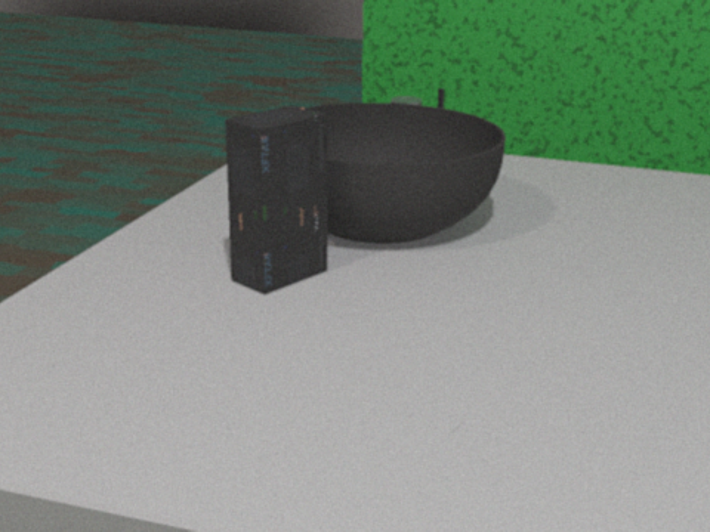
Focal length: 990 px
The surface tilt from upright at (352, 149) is 27°.
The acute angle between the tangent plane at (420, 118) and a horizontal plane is 87°.
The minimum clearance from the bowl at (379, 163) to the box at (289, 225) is 0.8 cm.
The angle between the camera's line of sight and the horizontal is 22°.
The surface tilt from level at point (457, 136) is 81°.
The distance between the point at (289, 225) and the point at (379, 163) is 20.1 cm.
